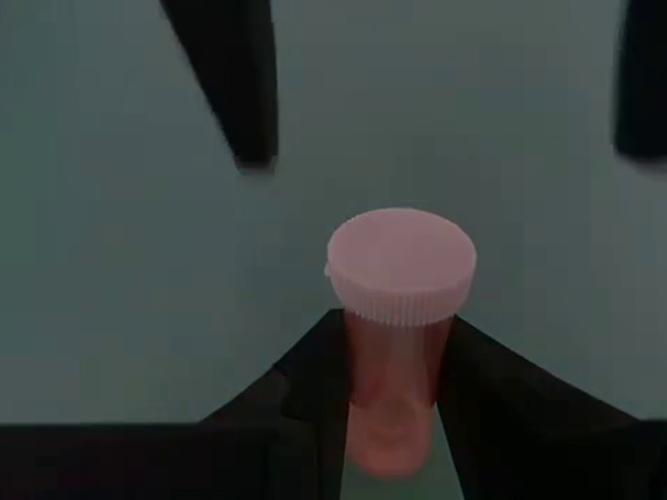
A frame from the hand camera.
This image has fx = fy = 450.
Along the camera's viewing axis, the spot at pixel (599, 392) is 4.8 inches out.
The estimated depth of the spot at pixel (409, 36) from the camera is 6.5 inches.
The depth of the spot at pixel (256, 389) is 2.7 inches.
The real-world distance between the spot at pixel (256, 389) and the spot at pixel (353, 179) is approximately 3.6 inches.
